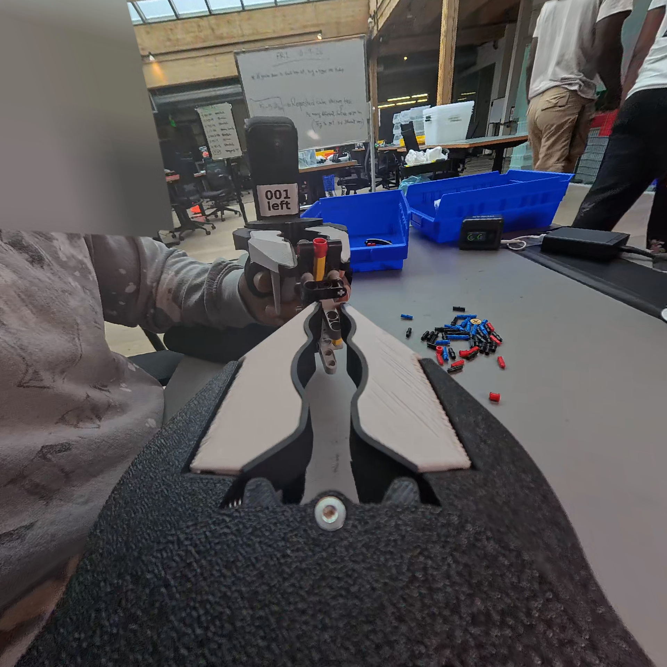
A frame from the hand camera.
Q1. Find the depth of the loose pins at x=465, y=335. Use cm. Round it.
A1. Measured from the camera, the loose pins at x=465, y=335 is 34cm away.

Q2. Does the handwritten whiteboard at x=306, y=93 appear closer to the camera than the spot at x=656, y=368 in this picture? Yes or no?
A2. no

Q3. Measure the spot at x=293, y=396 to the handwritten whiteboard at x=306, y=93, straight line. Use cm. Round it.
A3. The actual distance between the spot at x=293, y=396 and the handwritten whiteboard at x=306, y=93 is close to 262cm.

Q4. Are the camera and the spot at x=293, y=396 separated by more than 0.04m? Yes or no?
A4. yes

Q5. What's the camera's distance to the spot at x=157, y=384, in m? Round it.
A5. The spot at x=157, y=384 has a depth from the camera of 0.33m.

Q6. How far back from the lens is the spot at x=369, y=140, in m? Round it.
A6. From the viewpoint of this photo, the spot at x=369, y=140 is 2.24m away.

